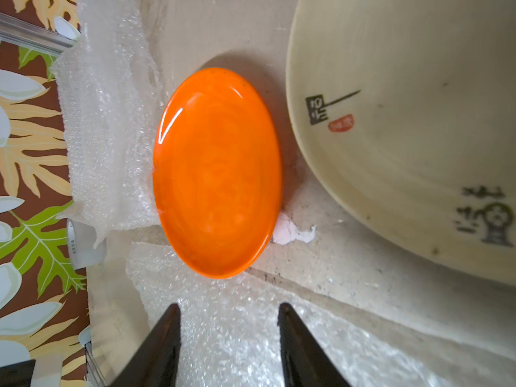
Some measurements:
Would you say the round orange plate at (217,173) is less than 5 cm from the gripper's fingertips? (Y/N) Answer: N
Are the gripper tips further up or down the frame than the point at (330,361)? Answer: up
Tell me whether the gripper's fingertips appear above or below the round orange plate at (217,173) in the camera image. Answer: below
